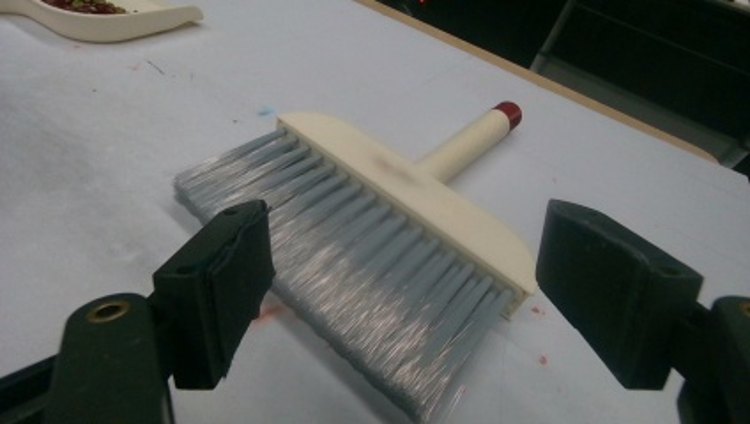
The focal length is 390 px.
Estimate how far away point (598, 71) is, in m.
1.443
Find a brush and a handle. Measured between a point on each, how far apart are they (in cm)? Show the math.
Brush: pixel (404, 269), depth ≈ 16.7 cm
Handle: pixel (446, 161), depth ≈ 23.2 cm
Offset across the image ≈ 6.3 cm
Depth offset = 23.2 − 16.7 = 6.5 cm
Distance = √(offset across the image² + depth offset²) = √(6.3² + 6.5²) = 9.1 cm
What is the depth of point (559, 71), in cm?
151.3
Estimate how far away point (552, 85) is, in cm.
47.3
